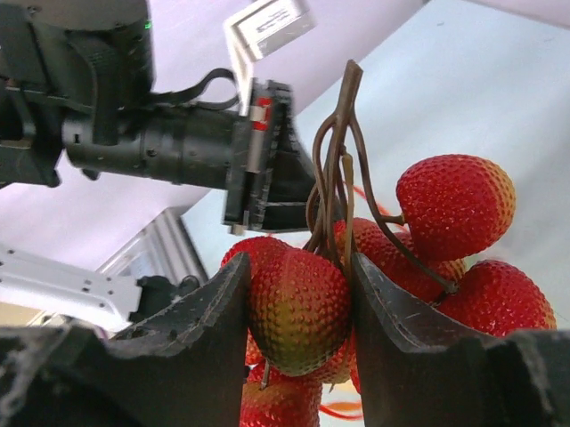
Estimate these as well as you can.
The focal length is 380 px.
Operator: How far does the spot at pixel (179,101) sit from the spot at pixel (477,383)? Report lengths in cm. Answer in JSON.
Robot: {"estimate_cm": 24.8}
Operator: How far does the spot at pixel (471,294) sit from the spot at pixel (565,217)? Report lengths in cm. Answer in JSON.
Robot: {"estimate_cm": 39.5}
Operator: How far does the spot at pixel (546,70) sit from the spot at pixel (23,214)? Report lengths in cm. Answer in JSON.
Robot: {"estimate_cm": 91.1}
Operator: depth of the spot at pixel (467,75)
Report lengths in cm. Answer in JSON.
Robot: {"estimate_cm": 62.4}
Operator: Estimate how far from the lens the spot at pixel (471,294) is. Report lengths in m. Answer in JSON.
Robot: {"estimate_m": 0.148}
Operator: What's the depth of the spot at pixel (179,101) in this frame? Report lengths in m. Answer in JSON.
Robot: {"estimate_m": 0.254}
